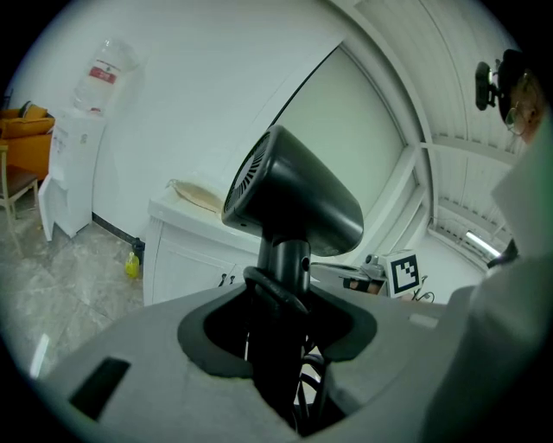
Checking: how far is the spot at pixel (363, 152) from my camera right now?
Its depth is about 1.184 meters.
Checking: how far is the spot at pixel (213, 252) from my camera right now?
Its depth is about 0.438 meters.
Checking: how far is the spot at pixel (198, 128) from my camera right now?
Its depth is about 0.600 meters.
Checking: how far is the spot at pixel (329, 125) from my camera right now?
Its depth is about 0.967 meters.
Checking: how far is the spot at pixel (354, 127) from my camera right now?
Its depth is about 1.037 meters.
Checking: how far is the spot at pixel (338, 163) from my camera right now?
Its depth is about 1.150 meters.
